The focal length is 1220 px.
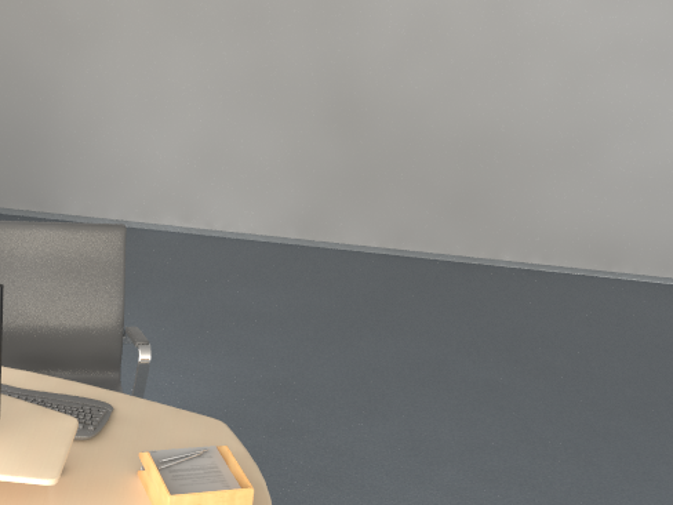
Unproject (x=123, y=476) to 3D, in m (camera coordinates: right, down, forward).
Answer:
(-0.58, 0.61, 3.30)

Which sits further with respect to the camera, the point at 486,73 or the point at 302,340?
the point at 486,73

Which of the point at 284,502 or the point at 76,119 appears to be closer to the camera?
the point at 284,502

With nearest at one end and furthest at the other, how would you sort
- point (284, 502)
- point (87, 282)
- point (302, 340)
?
point (87, 282)
point (284, 502)
point (302, 340)

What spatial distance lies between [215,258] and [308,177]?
2.58 feet

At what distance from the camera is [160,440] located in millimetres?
3517

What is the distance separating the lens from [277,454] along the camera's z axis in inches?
198

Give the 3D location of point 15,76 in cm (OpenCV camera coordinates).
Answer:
(-191, -105, 720)

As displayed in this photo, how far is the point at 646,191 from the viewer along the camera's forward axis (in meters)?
7.54

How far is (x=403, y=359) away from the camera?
6113 millimetres

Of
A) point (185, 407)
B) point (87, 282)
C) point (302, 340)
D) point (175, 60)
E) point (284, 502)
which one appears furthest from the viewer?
point (175, 60)

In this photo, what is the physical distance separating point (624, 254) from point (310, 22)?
7.89 ft

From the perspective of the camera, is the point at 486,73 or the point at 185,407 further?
the point at 486,73

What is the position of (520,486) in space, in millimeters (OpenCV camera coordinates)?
(753, 959, 5043)

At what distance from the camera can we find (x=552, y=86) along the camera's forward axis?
24.0 ft

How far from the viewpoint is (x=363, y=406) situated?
18.2ft

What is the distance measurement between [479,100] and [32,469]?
4852 millimetres

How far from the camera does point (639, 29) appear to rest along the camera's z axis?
7.21m

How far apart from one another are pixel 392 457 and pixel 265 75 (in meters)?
2.91

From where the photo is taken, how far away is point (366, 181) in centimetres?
747

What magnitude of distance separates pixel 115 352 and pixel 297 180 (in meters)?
3.27

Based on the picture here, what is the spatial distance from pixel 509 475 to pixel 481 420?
49 cm

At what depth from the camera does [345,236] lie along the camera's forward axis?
7.59 m
